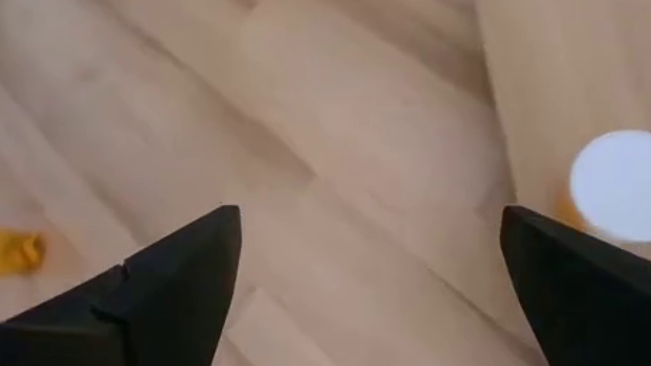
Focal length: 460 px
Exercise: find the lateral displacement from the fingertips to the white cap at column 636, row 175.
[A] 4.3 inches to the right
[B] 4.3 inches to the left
[A]
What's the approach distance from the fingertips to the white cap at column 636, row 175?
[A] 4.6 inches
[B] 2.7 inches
[B]
